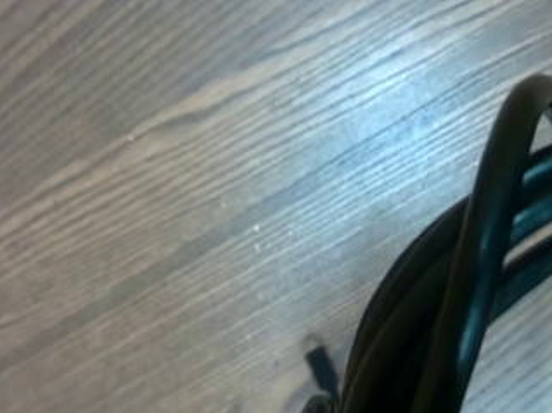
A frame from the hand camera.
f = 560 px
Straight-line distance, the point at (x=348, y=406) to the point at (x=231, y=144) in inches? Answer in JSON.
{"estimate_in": 10.5}
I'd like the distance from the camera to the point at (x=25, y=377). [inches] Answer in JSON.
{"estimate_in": 13.7}
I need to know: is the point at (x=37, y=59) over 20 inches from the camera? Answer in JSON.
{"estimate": false}
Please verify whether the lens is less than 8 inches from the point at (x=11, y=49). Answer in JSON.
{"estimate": false}
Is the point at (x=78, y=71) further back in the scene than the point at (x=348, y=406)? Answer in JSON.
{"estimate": true}
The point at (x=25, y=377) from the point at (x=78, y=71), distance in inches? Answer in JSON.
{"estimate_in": 7.0}
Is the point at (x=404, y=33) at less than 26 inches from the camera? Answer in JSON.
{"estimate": true}
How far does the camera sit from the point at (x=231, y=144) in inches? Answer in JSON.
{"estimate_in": 13.0}
